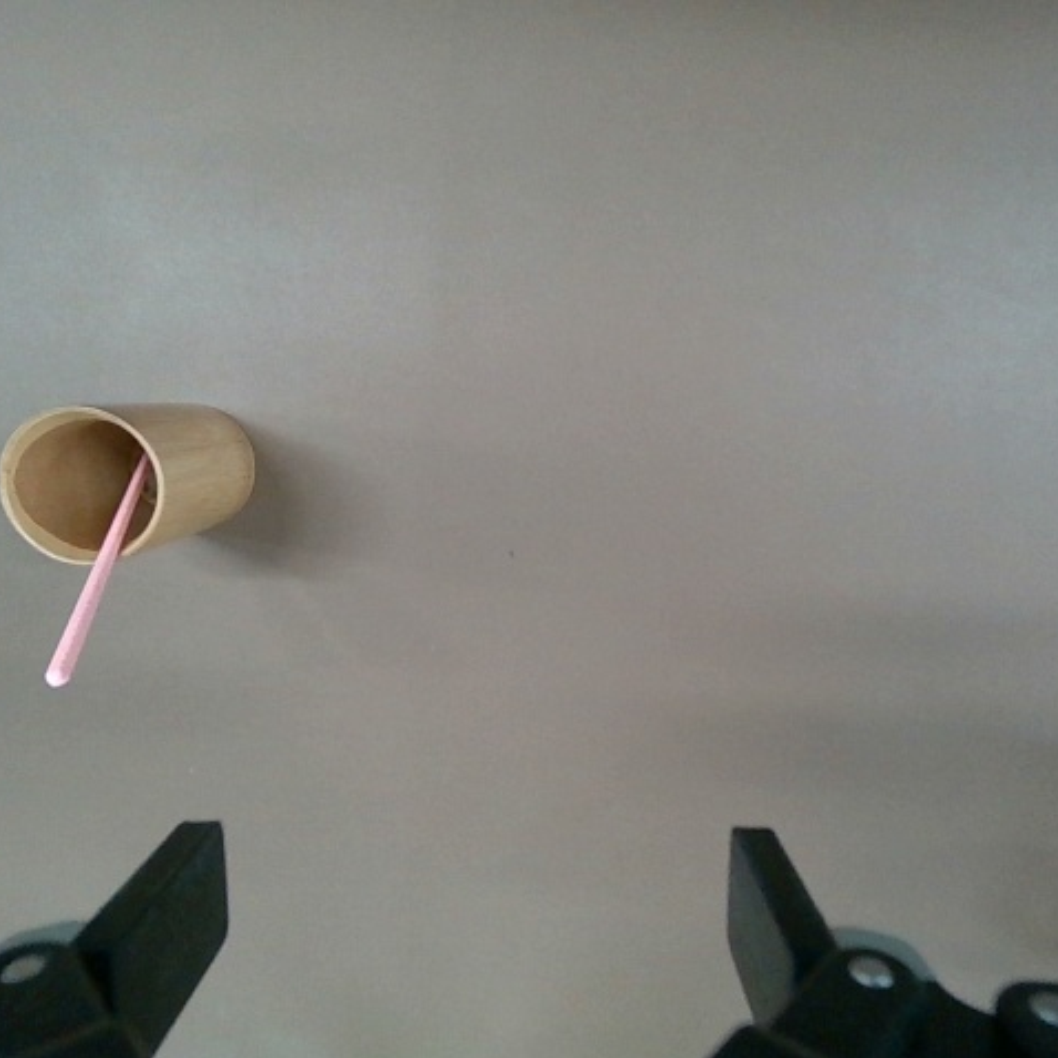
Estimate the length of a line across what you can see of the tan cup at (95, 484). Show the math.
True span ≈ 13.9 cm
Edge pixels: (1, 488), (253, 478)
Span in the image = √((253 - 1)² + (488 - 478)²) = 252 px
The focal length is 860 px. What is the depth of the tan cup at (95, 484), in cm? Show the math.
Depth = focal length · true span / span in the image = 860 · 13.9 / 252 = 47.4 cm
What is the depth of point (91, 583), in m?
0.397
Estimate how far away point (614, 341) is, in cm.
52.2
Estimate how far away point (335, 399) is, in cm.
53.3
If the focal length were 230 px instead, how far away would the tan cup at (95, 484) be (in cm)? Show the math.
Depth = focal length · true span / span in the image = 230 · 13.9 / 252 = 12.7 cm
